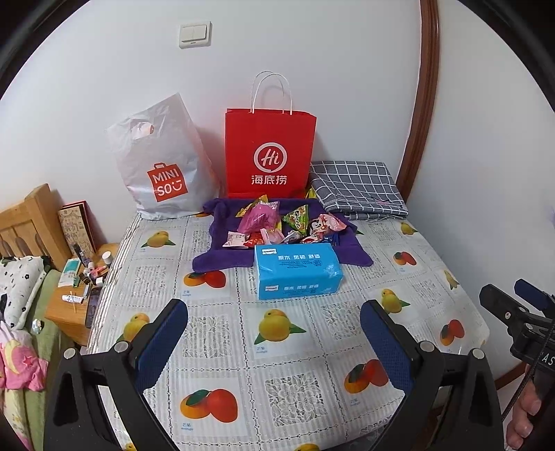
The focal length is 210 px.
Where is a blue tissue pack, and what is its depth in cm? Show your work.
Position in the image: (298, 271)
Endpoints: (257, 273), (340, 267)
Apparent span = sqrt((340 - 257)^2 + (273 - 267)^2) = 83 px
True span ≈ 15.1 cm
Distance = focal length * true span / apparent span = 210 * 15.1 / 83 = 38.2 cm
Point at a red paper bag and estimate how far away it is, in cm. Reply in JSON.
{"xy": [271, 156], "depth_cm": 51.5}
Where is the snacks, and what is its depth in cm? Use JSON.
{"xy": [278, 224], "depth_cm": 50.7}
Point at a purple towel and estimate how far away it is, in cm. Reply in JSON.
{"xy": [208, 260], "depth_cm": 41.3}
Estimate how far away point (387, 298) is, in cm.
39.2
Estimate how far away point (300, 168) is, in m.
0.55
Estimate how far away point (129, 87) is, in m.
0.39
